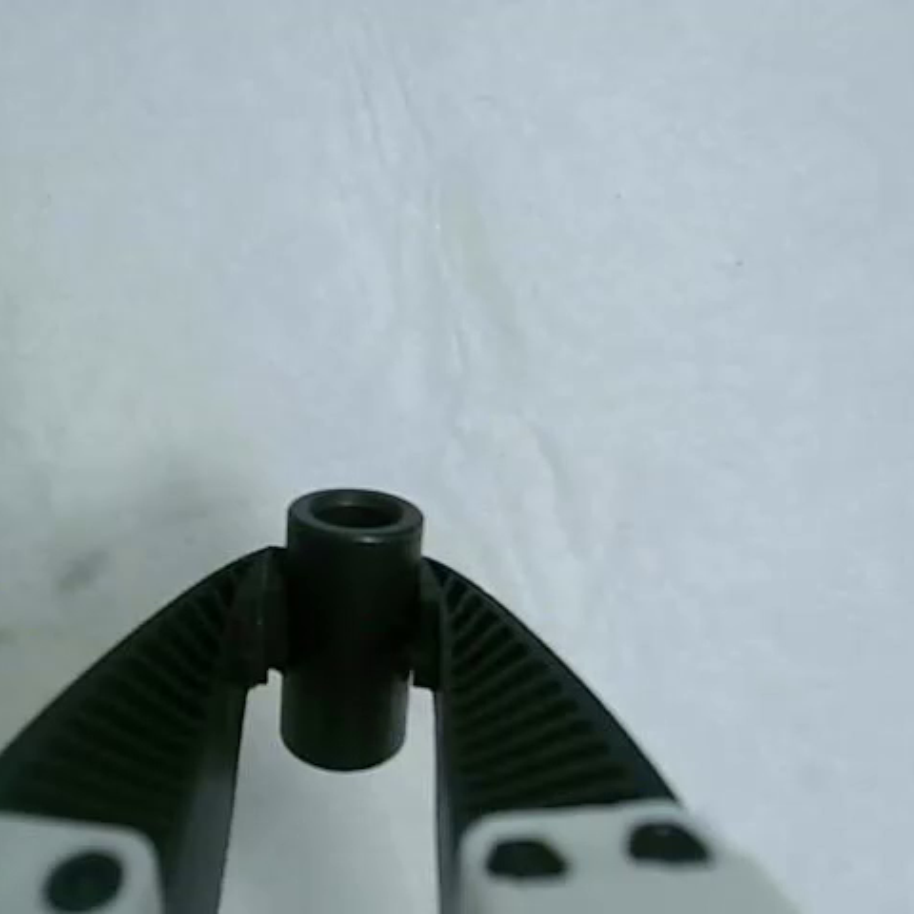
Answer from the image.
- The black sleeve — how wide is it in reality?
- 2.0 cm
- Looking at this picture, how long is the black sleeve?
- 4.3 cm
